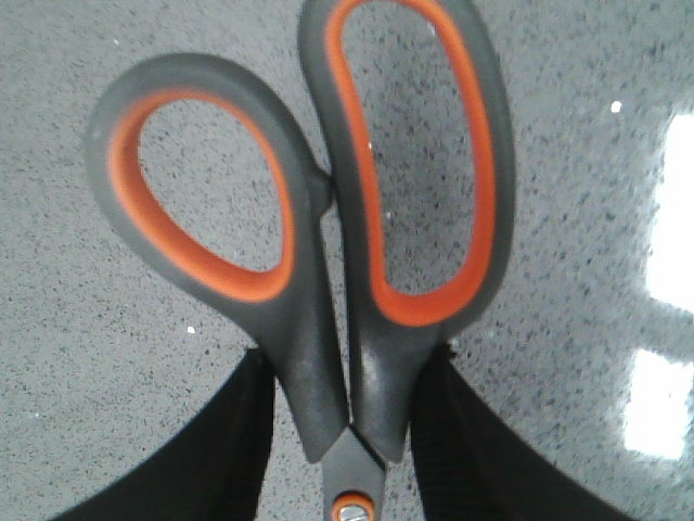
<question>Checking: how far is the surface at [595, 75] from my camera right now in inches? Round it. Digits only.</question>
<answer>9</answer>
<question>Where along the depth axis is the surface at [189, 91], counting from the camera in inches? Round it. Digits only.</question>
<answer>4</answer>
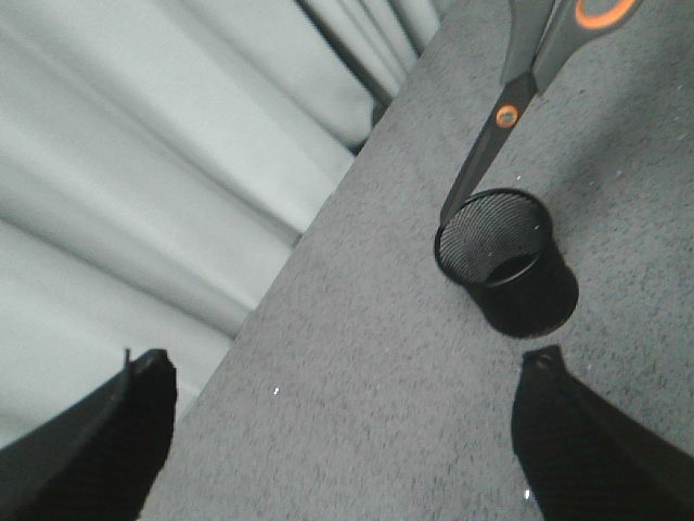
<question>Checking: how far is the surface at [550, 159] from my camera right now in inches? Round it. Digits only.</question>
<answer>21</answer>
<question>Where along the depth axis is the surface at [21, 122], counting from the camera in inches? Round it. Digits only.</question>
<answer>16</answer>
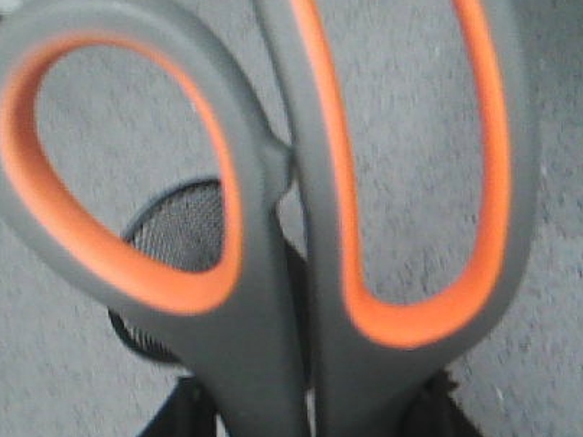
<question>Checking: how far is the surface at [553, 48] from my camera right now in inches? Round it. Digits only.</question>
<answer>16</answer>
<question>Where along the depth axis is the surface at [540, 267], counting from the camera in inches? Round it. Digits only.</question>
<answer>14</answer>
